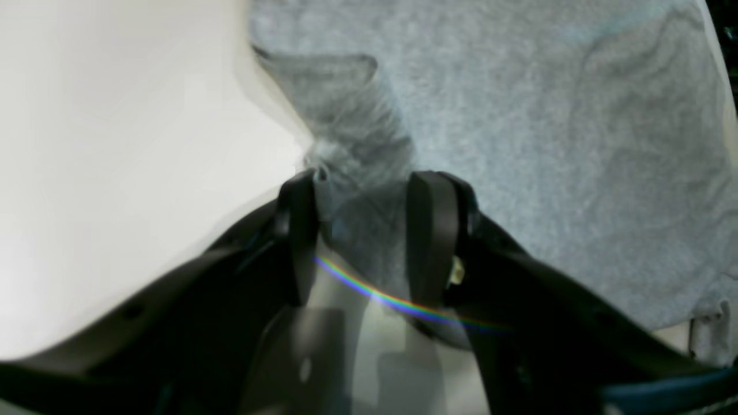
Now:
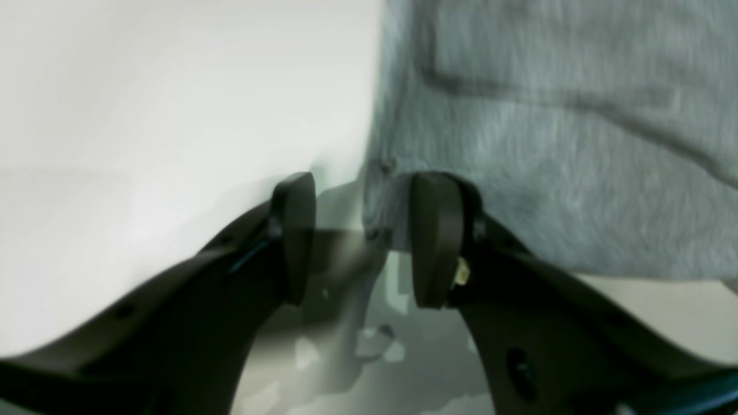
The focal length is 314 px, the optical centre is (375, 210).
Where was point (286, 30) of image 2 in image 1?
out of view
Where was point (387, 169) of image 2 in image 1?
moved
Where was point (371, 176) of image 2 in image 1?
moved
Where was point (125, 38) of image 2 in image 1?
out of view
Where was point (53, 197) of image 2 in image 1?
out of view
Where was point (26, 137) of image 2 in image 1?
out of view
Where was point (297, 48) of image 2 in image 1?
out of view
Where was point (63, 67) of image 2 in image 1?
out of view
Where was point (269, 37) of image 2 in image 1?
out of view
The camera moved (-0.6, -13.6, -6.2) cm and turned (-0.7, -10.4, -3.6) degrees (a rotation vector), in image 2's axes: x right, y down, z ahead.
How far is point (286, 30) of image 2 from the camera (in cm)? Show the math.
Match in image 1: out of view, so can't triangulate
Depth ≈ 10.4 cm
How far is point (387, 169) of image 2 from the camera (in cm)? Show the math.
Match in image 1: it moved, so can't triangulate
Depth ≈ 11.4 cm
